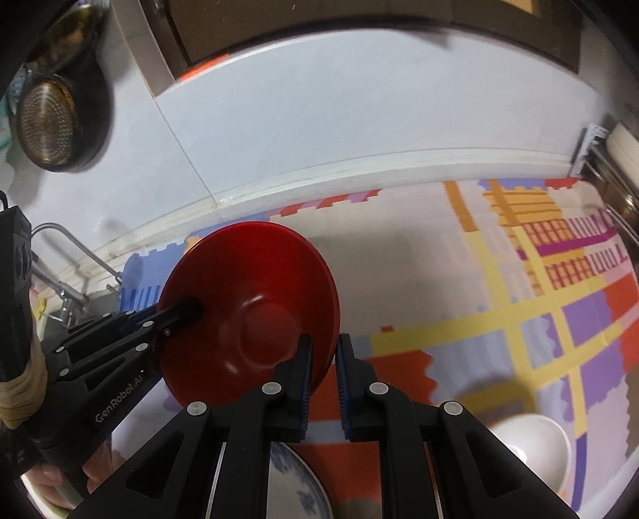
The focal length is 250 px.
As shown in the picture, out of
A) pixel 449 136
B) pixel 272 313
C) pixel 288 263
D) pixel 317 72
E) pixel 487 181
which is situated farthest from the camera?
pixel 487 181

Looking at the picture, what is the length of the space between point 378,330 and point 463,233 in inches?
7.06

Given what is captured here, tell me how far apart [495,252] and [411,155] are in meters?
0.182

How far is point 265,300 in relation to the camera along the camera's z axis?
168 millimetres

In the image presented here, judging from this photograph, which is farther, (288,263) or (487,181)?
(487,181)

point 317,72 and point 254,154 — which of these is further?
point 254,154

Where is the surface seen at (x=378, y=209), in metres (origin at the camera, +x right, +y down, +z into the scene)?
(0.076, -0.091, 0.328)

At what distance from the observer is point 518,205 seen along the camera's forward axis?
29.6cm

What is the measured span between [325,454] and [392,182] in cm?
35.8

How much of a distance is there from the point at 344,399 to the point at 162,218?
17.11 inches

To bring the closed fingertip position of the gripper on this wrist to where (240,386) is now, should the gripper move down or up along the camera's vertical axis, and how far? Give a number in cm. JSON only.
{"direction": "down", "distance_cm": 3.7}

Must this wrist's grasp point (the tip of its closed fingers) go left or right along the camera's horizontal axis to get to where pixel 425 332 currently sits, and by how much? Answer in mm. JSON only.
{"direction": "right", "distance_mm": 108}

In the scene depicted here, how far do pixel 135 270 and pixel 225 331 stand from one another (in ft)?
1.162

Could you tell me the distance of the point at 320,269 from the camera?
0.123 metres

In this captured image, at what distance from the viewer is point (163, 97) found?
193mm

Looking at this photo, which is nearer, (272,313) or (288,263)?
(288,263)

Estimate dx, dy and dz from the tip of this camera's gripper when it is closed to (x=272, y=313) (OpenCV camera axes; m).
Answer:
(-0.036, -0.010, 0.038)

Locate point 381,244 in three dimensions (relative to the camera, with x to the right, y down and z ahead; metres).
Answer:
(0.073, -0.038, 0.305)

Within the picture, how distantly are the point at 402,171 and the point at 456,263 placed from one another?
0.154m

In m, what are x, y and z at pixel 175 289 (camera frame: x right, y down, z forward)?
(-0.096, 0.009, 0.139)

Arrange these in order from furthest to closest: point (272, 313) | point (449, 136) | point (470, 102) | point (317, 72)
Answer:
point (449, 136) > point (470, 102) > point (317, 72) > point (272, 313)

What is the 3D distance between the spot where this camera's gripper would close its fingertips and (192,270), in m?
0.096

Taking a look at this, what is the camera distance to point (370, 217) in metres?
0.325

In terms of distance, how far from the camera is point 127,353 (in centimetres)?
8.4

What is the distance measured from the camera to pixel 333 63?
0.200 metres

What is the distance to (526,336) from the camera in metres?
0.207

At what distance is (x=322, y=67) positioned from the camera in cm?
20.4
